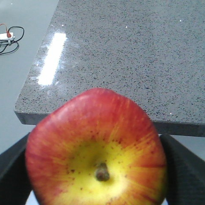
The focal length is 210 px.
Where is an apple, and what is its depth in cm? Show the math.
Location: (97, 149)
Edges: (26, 146), (162, 146)
Apparent span = 162 - 26 = 136 px
True span ≈ 6.1 cm
Distance from the camera = focal length × true span / apparent span = 210 × 6.1 / 136 = 9.4 cm
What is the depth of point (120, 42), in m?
0.449
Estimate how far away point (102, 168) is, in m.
0.094
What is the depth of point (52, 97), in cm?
35.9
